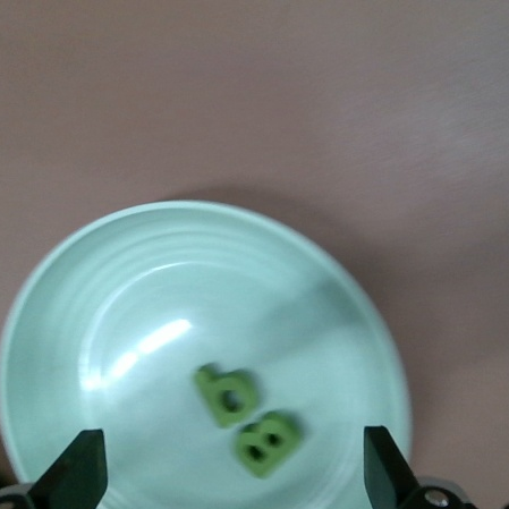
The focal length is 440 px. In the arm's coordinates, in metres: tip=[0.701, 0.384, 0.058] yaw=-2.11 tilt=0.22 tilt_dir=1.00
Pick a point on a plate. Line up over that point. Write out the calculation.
Plate: at (191, 329)
Where the gripper would land: (266, 382)
Gap right in the picture ~ -0.039 m
Gap up in the picture ~ 0.026 m
Picture right, in the arm's axes = (cos(yaw), sin(yaw)) = (cos(-2.11), sin(-2.11)) = (-0.513, -0.858)
Picture up, in the arm's axes = (-sin(yaw), cos(yaw)) = (0.858, -0.513)
Move = gap right * picture right + gap up * picture up = -0.039 * (-0.513, -0.858) + 0.026 * (0.858, -0.513) = (0.042, 0.020) m
New position = tip + move = (0.701, 0.384) + (0.042, 0.020) = (0.743, 0.404) m
Distance to move = sqrt(0.042**2 + 0.020**2) = 0.047 m
Lined up already (within 0.02 m)? 0.047 >= 0.02, so no
